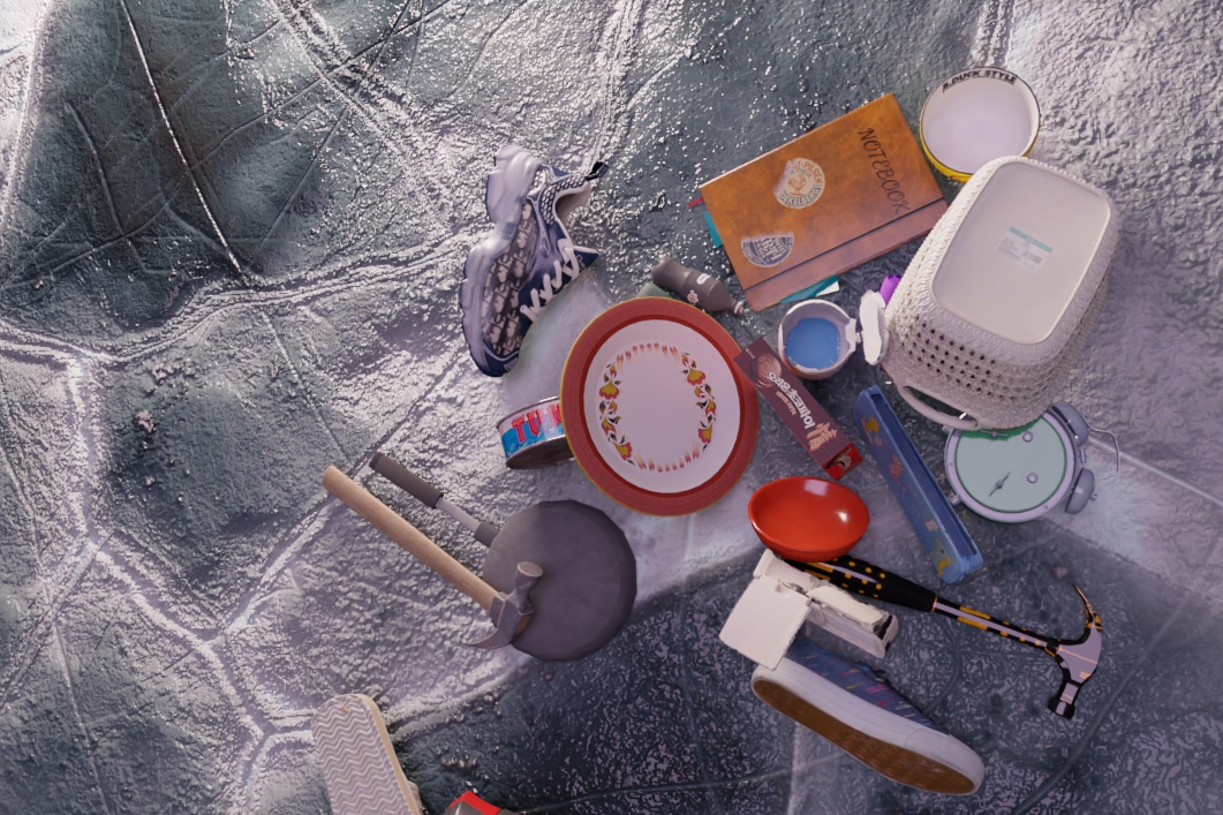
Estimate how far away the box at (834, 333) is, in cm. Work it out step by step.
Edges: (777, 331), (883, 331)
Real size across the line of sight ≈ 10.6 cm
Apparent size = 883 - 777 = 106 px
Focal length ≈ 1060 px
Distance = focal length × real size / apparent size = 1060 × 10.6 / 106 = 106.0 cm
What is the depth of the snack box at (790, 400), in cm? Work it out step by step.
Edges: (745, 348), (850, 471)
Real size across the line of sight ≈ 16.1 cm
Apparent size = √((850 - 745)² + (471 - 348)²) = 162 px
Distance = focal length × real size / apparent size = 1060 × 16.1 / 162 = 105.3 cm
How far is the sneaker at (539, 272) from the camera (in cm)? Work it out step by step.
Edges: (554, 166), (501, 376)
Real size across the line of sight ≈ 24.5 cm
Apparent size = √((554 - 501)² + (376 - 166)²) = 217 px
Distance = focal length × real size / apparent size = 1060 × 24.5 / 217 = 119.7 cm
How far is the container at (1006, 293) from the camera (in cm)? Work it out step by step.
Edges: (1049, 165), (924, 416)
Real size across the line of sight ≈ 26.5 cm
Apparent size = √((1049 - 924)² + (416 - 165)²) = 280 px
Distance = focal length × real size / apparent size = 1060 × 26.5 / 280 = 100.3 cm
